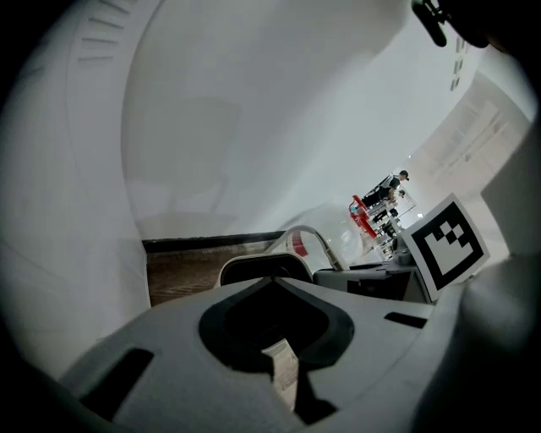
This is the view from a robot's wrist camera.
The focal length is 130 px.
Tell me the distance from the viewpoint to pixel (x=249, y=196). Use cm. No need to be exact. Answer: 37cm
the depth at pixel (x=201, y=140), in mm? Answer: 184mm
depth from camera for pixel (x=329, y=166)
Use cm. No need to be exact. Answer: 39cm
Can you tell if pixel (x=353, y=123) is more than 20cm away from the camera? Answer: yes
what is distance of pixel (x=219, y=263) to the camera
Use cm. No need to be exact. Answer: 55cm
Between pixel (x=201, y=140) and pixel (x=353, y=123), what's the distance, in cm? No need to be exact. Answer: 37cm
